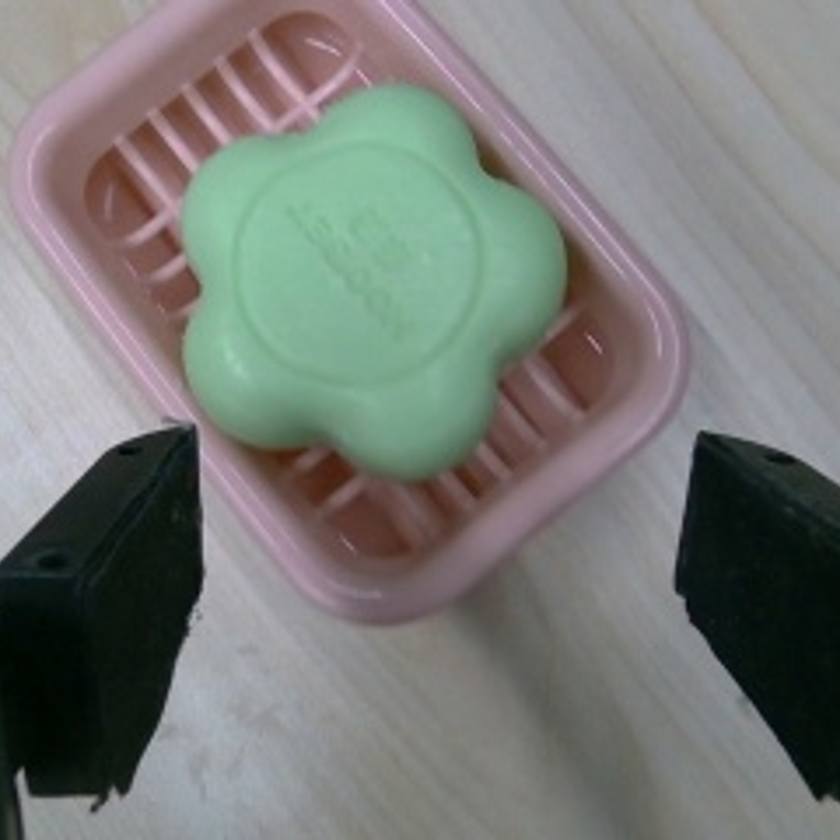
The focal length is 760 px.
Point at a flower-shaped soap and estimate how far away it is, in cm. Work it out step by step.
Position in the image: (369, 278)
Endpoints: (374, 89), (374, 474)
Span in pixels = 474 - 89 = 385 px
Actual span: about 6.2 cm
Distance = focal length * actual span / span in pixels = 760 * 6.2 / 385 = 12.2 cm
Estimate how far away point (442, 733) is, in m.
0.160
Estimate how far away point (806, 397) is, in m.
0.161
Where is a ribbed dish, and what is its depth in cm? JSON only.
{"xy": [61, 166], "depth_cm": 14.7}
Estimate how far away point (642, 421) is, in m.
0.131
